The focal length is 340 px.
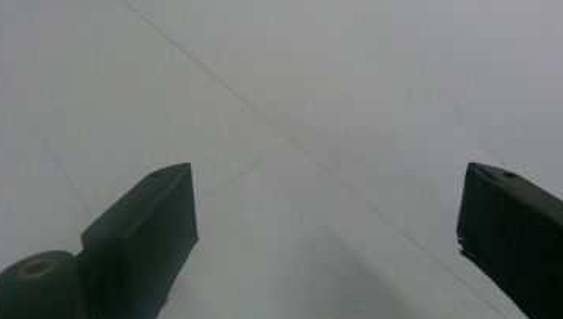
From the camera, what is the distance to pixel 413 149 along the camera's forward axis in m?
0.18

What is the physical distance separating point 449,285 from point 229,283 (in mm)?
89

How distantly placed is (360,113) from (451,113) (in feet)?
0.18

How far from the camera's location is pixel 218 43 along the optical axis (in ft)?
0.76

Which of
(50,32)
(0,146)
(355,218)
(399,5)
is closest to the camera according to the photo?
(355,218)

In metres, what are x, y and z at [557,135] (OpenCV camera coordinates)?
(0.156, -0.014, 0.184)

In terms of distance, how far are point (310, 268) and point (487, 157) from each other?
0.11 m

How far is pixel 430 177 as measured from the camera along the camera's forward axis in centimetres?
16.5

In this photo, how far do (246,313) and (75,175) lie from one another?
0.11m

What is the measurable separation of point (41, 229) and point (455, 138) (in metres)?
0.20

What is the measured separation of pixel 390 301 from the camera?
0.13 meters

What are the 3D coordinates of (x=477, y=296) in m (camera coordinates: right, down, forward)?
(0.078, 0.055, 0.131)

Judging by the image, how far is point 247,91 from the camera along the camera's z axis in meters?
0.20

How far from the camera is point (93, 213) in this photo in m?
0.15

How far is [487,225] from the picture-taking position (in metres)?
0.08

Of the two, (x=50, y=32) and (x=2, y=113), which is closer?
(x=2, y=113)

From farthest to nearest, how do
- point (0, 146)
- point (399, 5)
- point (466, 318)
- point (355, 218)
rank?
point (399, 5), point (0, 146), point (355, 218), point (466, 318)

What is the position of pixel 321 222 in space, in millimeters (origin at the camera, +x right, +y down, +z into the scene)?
(18, 28, 150)

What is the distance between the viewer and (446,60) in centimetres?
22.5

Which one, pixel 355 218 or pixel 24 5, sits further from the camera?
pixel 24 5

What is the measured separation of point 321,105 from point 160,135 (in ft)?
0.29

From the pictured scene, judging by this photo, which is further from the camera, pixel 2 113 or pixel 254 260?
pixel 2 113

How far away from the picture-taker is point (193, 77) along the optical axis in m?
0.21
